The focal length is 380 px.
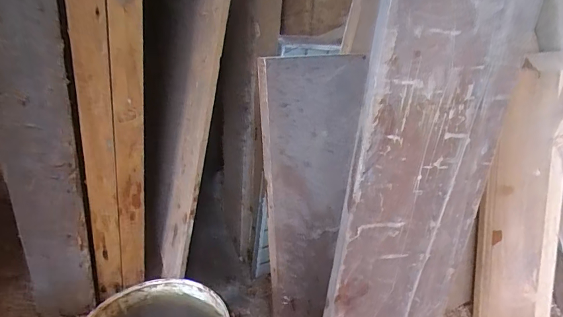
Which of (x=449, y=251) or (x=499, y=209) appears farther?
(x=499, y=209)

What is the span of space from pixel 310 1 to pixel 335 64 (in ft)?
0.678

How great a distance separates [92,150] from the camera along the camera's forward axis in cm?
48.6

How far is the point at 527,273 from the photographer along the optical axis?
0.620m

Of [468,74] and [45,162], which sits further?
[45,162]

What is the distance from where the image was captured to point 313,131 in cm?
51.3

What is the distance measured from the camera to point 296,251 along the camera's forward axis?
56.4 centimetres

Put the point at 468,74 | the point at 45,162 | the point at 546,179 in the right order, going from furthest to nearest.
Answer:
the point at 546,179
the point at 45,162
the point at 468,74

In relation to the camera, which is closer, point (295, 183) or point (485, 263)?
point (295, 183)

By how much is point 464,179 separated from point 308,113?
0.722ft

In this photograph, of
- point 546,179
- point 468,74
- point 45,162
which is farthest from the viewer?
point 546,179

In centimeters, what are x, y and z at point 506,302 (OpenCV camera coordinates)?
(39.9, 25.6, 63.4)

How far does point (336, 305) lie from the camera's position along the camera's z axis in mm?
463

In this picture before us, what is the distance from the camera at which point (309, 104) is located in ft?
1.689

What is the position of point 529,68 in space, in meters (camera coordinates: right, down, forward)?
(0.379, -0.138, 0.556)

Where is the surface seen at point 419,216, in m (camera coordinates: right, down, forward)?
(0.171, 0.072, 0.452)

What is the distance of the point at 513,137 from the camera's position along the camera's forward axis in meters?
0.577

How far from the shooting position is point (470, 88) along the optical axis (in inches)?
16.30

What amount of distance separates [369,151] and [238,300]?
42.7 centimetres

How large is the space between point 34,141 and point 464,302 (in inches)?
28.72

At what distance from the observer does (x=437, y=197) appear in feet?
1.482

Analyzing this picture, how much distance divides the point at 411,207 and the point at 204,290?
285 millimetres

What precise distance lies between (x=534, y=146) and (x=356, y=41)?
33.2 cm
